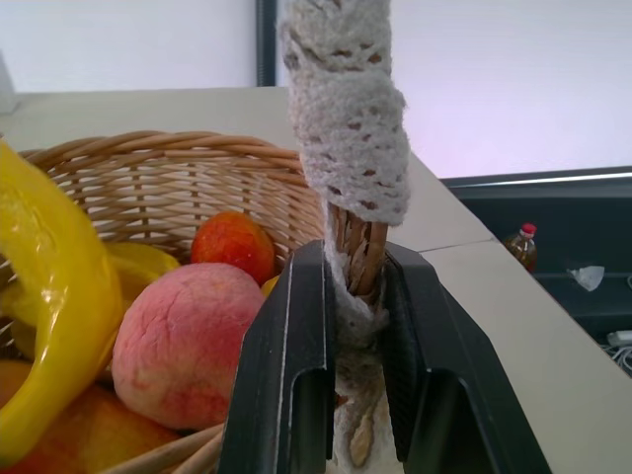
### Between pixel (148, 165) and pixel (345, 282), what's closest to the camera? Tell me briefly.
That's pixel (345, 282).

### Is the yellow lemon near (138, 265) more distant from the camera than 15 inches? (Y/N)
N

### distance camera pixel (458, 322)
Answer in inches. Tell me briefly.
Its depth is about 2.5 inches.

